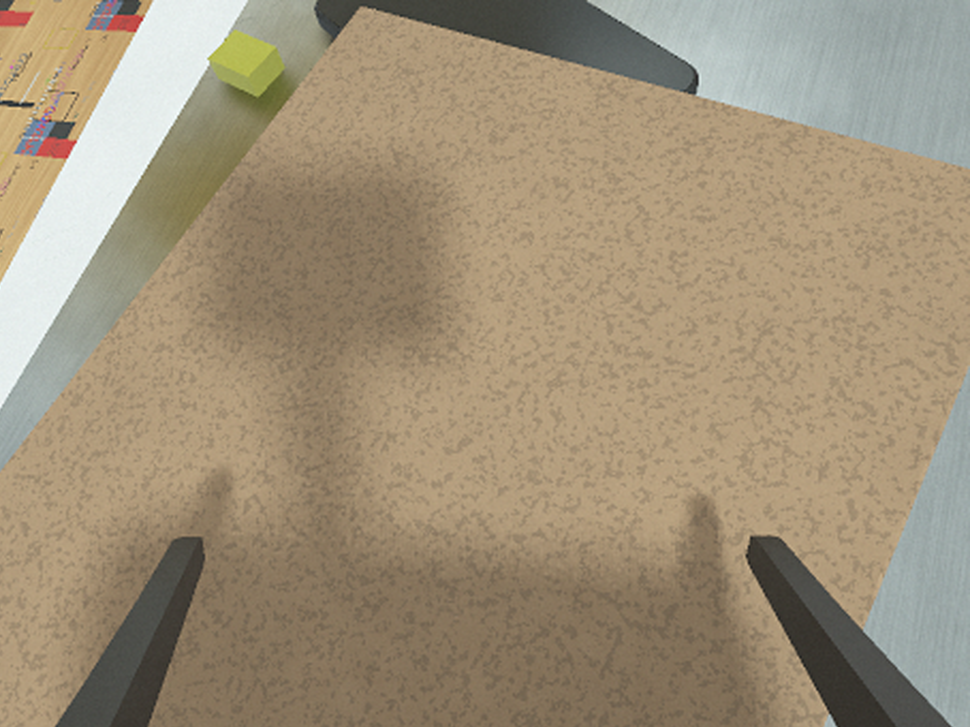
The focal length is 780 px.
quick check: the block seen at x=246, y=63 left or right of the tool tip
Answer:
left
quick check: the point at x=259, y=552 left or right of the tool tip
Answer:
left
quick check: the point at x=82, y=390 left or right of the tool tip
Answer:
left
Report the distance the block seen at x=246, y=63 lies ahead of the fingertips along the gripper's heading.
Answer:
0.242m
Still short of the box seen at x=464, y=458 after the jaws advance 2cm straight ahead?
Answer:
yes
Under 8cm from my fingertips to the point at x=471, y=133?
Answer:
no
